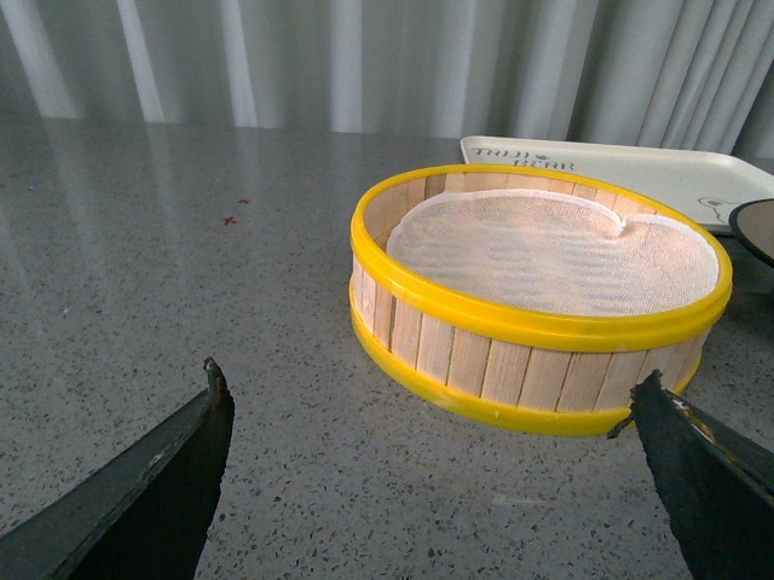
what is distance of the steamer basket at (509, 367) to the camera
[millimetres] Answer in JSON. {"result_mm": 217}
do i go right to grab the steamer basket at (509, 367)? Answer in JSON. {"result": true}
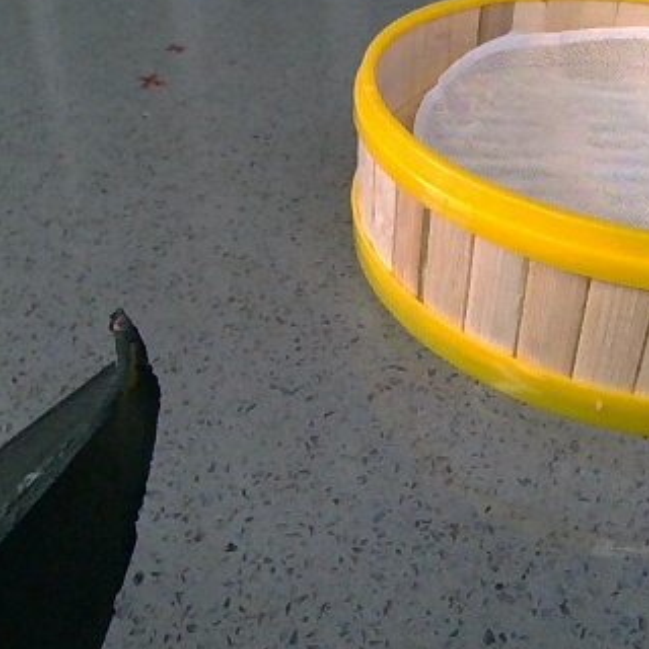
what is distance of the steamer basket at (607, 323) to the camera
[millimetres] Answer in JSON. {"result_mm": 218}
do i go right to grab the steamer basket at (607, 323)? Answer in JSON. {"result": true}
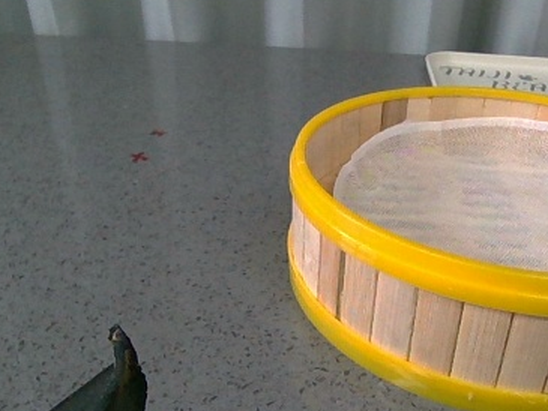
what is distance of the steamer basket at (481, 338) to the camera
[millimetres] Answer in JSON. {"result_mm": 218}
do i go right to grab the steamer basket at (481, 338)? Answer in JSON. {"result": true}
